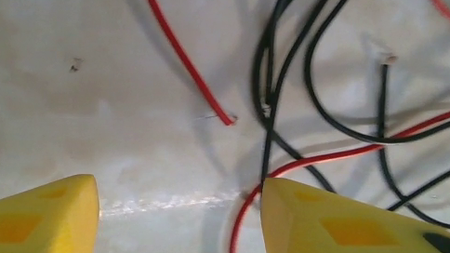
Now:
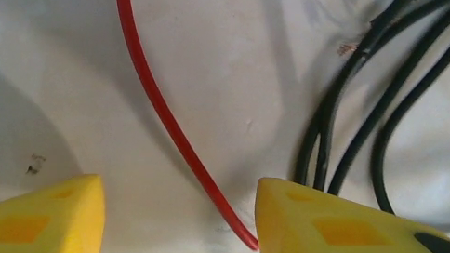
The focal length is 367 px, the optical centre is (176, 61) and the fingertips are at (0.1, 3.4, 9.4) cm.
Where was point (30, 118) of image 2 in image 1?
[73, 31]
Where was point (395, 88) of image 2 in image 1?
[312, 20]
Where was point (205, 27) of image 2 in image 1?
out of view
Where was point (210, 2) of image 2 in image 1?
out of view
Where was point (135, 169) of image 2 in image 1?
[144, 69]
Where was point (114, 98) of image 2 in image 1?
[130, 19]
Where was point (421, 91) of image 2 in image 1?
[331, 21]
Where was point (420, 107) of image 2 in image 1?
[331, 33]
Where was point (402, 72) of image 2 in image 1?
[317, 8]
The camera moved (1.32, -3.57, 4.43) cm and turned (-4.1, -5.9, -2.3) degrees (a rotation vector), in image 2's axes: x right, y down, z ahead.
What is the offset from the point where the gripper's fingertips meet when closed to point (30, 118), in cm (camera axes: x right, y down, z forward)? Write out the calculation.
In image 1: (73, 31)
Lens distortion: small
Corrected for the turn = (73, 31) rotated by (4.1, 5.9, 2.3) degrees = (114, 2)
Parallax in y = 2 - 118 = -116 px
Pixels from centre = 2 - 61 = -59 px
Depth = (focal length * move down - pixels from centre * move ahead) / parallax = (367 * (-3.57) - (-59) * 4.43) / (-116) = (-1310.19 - (-261.37)) / (-116) = -1048.82 / (-116) = 9.0 cm
Right of the camera = (x - centre x) * depth / focal length = (30 - 176) * 9.0 / 367 = -3.6 cm
Down from the camera = (y - centre y) * depth / focal length = (118 - 61) * 9.0 / 367 = 1.4 cm
Offset = (right, down, depth) - fingertips = (-3.6, 1.4, 9.0) - (0.1, 3.4, 9.4) = (-3.7, -2.0, -0.4) cm
Between the fingers? no
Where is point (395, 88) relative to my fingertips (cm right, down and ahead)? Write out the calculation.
In image 1: (312, 20)
Lens distortion: small
Corrected for the turn = (312, 20) rotated by (4.1, 5.9, 2.3) degrees = (361, -3)
Parallax in y = -3 - 88 = -91 px
Pixels from centre = -3 - 61 = -64 px
Depth = (focal length * move down - pixels from centre * move ahead) / parallax = (367 * (-3.57) - (-64) * 4.43) / (-91) = (-1310.19 - (-283.52)) / (-91) = -1026.67 / (-91) = 11.3 cm
Right of the camera = (x - centre x) * depth / focal length = (395 - 176) * 11.3 / 367 = 6.7 cm
Down from the camera = (y - centre y) * depth / focal length = (88 - 61) * 11.3 / 367 = 0.8 cm
Offset = (right, down, depth) - fingertips = (6.7, 0.8, 11.3) - (0.1, 3.4, 9.4) = (6.6, -2.6, 1.9) cm
Between the fingers? no
